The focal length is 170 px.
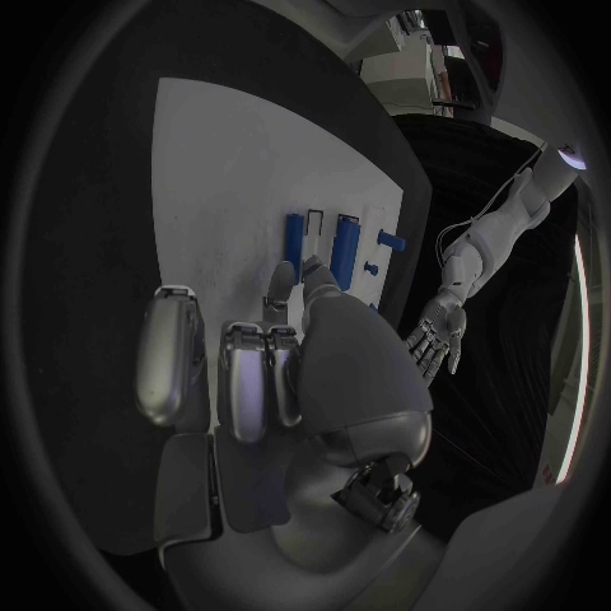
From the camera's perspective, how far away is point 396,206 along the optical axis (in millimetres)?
296

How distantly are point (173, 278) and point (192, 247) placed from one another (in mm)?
22

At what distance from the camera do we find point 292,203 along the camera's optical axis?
142mm

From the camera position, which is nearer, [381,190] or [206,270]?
[206,270]

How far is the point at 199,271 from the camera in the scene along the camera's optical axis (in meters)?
0.109

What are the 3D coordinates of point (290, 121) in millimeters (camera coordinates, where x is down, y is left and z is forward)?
(-127, 9, 115)

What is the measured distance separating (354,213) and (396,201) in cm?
16.6

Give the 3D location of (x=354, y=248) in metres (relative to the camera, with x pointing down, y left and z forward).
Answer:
(-0.049, -0.057, 0.176)

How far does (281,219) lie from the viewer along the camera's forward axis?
0.142 m

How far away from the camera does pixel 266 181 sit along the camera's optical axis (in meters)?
0.121

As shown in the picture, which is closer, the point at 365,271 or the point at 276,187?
the point at 276,187

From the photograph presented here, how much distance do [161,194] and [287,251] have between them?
0.345 feet

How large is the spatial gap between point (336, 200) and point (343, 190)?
16 millimetres

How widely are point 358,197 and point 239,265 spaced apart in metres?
0.169

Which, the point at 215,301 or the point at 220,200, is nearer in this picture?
the point at 220,200

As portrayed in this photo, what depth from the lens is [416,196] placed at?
38.5cm

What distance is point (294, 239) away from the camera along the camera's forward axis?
0.143 metres

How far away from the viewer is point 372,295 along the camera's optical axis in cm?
33.0

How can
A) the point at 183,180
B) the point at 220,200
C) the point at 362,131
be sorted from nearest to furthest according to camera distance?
the point at 183,180 → the point at 220,200 → the point at 362,131

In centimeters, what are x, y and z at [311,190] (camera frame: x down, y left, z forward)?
(-8.9, -1.0, 15.1)

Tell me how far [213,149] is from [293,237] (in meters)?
0.084

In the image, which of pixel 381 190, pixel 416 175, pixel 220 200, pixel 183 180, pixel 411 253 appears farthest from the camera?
pixel 411 253

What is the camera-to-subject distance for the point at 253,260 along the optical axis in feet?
0.447
